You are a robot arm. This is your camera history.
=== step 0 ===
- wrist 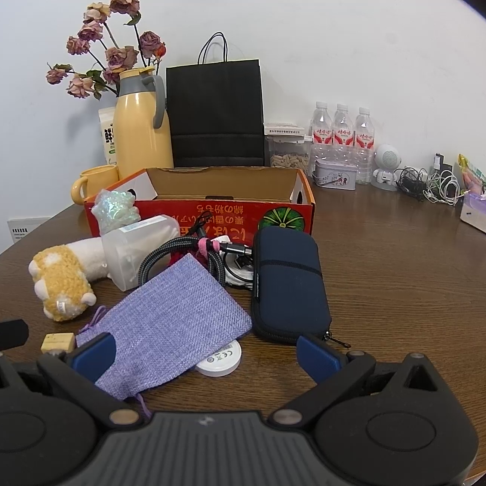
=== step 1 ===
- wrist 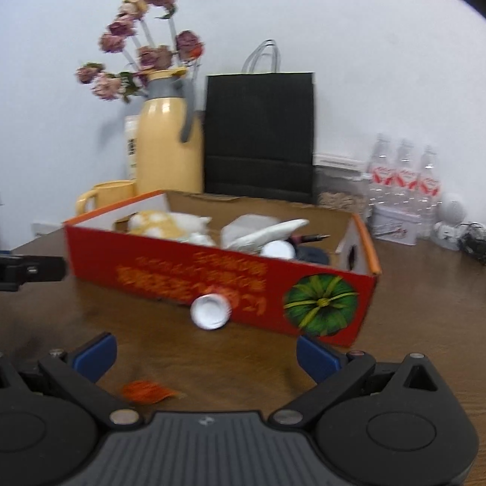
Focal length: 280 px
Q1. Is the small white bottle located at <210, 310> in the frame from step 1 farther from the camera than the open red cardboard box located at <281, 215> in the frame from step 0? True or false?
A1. False.

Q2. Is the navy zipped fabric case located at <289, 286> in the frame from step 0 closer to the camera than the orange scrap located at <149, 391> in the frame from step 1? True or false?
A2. False.

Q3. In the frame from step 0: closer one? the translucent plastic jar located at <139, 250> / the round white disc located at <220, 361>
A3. The round white disc.

